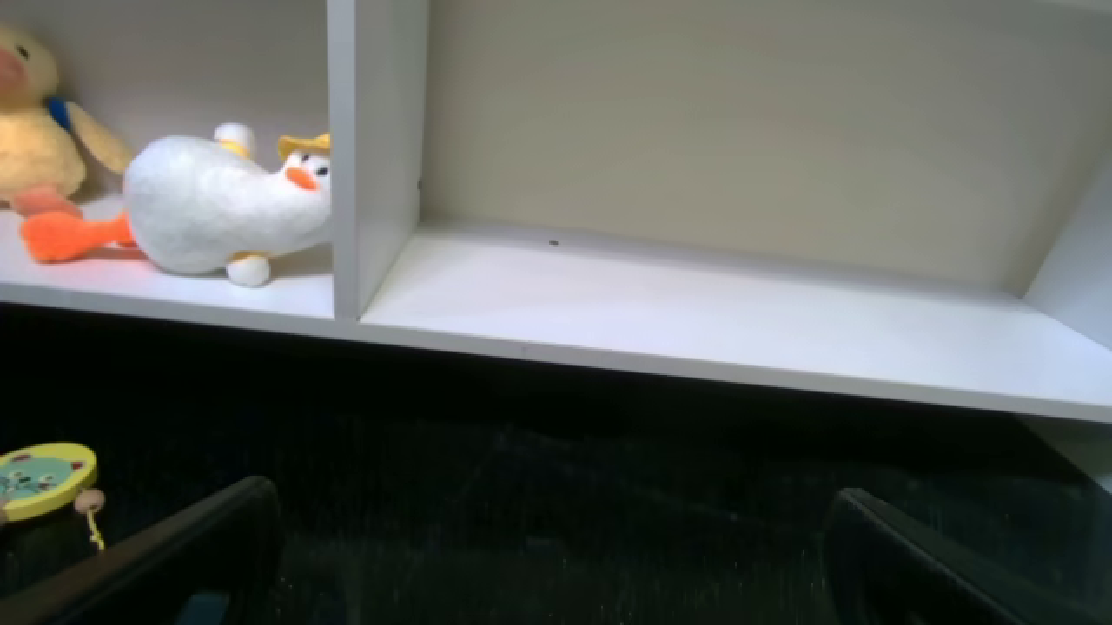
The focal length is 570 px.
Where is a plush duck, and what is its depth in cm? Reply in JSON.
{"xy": [221, 216], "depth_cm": 29.6}
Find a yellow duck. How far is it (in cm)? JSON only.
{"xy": [44, 172], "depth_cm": 35.9}
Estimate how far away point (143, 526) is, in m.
0.274
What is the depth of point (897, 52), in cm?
41.9
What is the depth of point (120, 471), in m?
0.304
